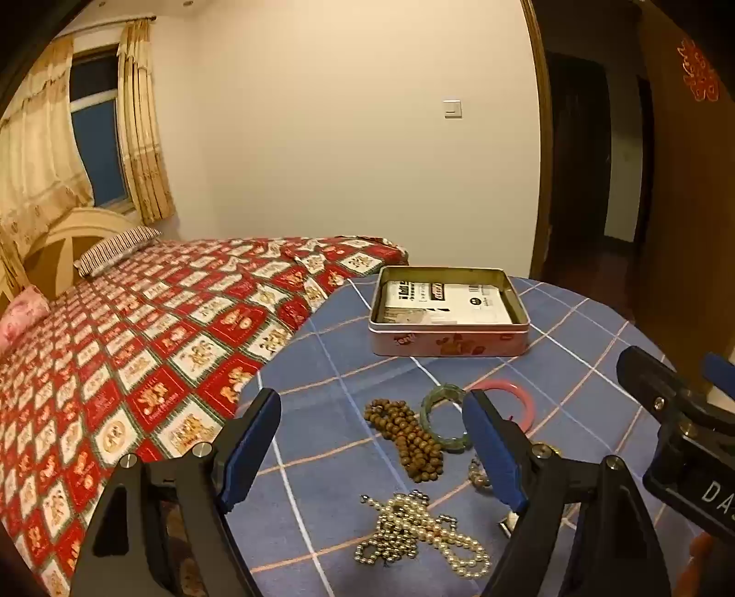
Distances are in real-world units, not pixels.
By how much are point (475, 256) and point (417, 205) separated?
42.1cm

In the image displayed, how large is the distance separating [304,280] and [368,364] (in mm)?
257

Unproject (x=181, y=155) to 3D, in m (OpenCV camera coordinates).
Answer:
(-1.532, -1.308, 1.635)

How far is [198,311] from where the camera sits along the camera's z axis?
1.564ft

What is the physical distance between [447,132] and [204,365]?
4.655 feet

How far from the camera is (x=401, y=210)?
59.04 inches

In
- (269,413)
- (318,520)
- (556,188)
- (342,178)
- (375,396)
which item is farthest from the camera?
(556,188)

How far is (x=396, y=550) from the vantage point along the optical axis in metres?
0.150

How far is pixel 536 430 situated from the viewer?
0.749 feet

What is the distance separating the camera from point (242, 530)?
0.541ft

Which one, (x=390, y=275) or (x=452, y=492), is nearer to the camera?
(x=452, y=492)

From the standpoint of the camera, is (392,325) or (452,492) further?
(392,325)

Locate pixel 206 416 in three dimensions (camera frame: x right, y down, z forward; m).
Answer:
(-0.199, 0.122, 0.288)

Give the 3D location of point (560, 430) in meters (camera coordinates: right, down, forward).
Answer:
(0.192, 0.115, 0.221)

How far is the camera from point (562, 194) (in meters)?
2.198

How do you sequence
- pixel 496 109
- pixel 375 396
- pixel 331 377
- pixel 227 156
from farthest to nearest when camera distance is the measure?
pixel 227 156, pixel 496 109, pixel 331 377, pixel 375 396

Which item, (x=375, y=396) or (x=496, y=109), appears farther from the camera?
(x=496, y=109)

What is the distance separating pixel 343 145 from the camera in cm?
139.8

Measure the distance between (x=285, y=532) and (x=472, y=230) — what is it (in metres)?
1.513

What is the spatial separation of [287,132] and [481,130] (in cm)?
116.6

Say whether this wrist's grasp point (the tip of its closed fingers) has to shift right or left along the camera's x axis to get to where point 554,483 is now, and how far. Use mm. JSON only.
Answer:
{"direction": "right", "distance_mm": 51}

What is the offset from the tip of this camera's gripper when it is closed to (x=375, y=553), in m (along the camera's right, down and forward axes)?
(0.004, 0.138, 0.022)

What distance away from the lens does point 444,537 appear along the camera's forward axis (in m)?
0.155

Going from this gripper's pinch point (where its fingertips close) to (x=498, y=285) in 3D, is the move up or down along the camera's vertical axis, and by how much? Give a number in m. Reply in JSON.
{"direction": "up", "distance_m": 0.085}

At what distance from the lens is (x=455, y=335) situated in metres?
0.316

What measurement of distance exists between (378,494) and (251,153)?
6.965 ft

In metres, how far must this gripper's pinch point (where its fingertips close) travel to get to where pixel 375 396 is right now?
0.173
